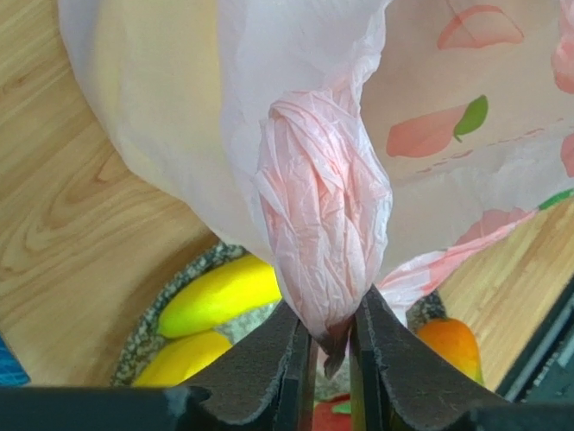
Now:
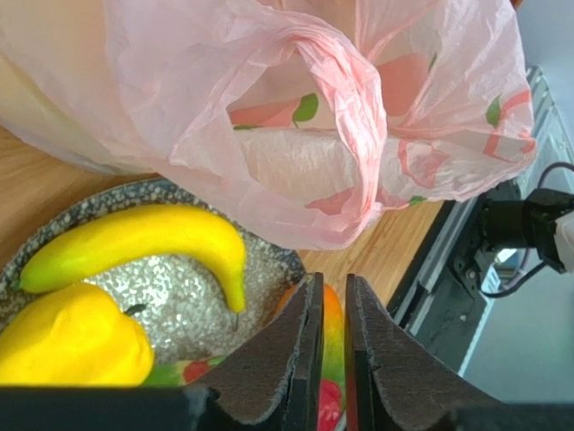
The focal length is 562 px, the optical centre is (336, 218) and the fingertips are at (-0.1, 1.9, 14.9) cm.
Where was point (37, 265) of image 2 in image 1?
[174, 310]
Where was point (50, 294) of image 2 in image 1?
[186, 338]
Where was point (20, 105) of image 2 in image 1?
[148, 173]
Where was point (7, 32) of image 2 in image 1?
[132, 117]
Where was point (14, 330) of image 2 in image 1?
[155, 370]
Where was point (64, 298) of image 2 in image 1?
[199, 342]
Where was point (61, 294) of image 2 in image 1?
[197, 338]
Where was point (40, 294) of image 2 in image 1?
[176, 339]
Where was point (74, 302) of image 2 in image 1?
[209, 347]
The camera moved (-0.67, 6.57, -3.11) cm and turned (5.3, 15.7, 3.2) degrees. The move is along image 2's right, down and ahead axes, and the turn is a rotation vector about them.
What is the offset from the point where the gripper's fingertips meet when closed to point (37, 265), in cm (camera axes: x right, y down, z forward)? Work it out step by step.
In image 1: (174, 310)
Lens distortion: small
Without the rotation = (174, 310) rotated by (-5.3, -15.7, -3.2) degrees = (-10, 396)
Parallax in y = 396 - 265 = 131 px
Pixels from centre = 396 - 218 = 178 px
Depth = (focal length × move down - pixels from centre × move ahead) / parallax = (562 × 6.57 - 178 × (-3.11)) / 131 = (3692.34 - (-553.58)) / 131 = 4245.92 / 131 = 32.4 cm
Right of the camera ≈ -17.4 cm
Down from the camera ≈ 2.7 cm
Offset = (right, down, depth) - fingertips = (-17.4, 2.7, 32.4) - (-0.1, 1.9, 14.9) = (-17.3, 0.8, 17.5) cm
Between the fingers? no
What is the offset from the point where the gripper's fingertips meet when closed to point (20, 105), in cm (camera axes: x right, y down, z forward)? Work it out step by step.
In image 1: (148, 173)
Lens distortion: small
Without the rotation = (148, 173) rotated by (-5.3, -15.7, -3.2) degrees = (-46, 239)
Parallax in y = 239 - 105 = 134 px
Pixels from centre = 239 - 218 = 21 px
Depth = (focal length × move down - pixels from centre × move ahead) / parallax = (562 × 6.57 - 21 × (-3.11)) / 134 = (3692.34 - (-65.31)) / 134 = 3757.65 / 134 = 28.0 cm
Right of the camera ≈ -15.9 cm
Down from the camera ≈ -5.7 cm
Offset = (right, down, depth) - fingertips = (-15.9, -5.7, 28.0) - (-0.1, 1.9, 14.9) = (-15.8, -7.6, 13.1) cm
Between the fingers? no
